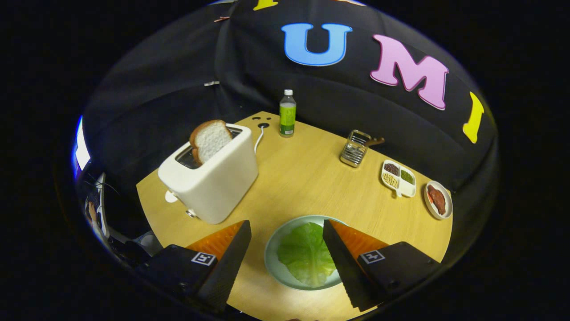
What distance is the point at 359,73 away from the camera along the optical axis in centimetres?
41.8

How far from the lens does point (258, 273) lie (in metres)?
0.205

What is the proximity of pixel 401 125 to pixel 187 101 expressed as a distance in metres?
1.082

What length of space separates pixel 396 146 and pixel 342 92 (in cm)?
36.5

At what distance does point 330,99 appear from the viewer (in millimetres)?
566

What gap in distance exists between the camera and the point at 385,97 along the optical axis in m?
0.429

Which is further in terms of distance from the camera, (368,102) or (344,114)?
(344,114)

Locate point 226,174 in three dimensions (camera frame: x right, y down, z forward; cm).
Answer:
(-11.4, 1.7, 25.2)

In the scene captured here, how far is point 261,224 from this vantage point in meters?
0.299

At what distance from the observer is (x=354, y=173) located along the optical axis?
1.470 ft

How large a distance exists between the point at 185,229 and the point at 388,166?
0.689 metres

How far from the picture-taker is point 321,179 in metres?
0.419

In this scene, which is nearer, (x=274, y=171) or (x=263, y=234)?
(x=263, y=234)

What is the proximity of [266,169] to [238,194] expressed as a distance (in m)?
0.152

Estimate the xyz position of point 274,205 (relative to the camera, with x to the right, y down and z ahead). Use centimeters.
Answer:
(-3.6, 11.0, 34.3)

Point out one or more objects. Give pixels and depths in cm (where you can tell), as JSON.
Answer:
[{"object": "white toaster", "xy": [213, 178], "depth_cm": 21.8}, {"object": "pale plate", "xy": [272, 254], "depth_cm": 22.9}, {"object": "wire rack", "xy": [355, 148]}, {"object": "green lettuce leaf", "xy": [306, 255], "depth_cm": 22.2}, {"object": "green bottle", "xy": [287, 113], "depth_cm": 50.4}]

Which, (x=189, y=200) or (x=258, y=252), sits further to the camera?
(x=258, y=252)

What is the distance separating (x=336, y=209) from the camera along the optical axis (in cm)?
34.0
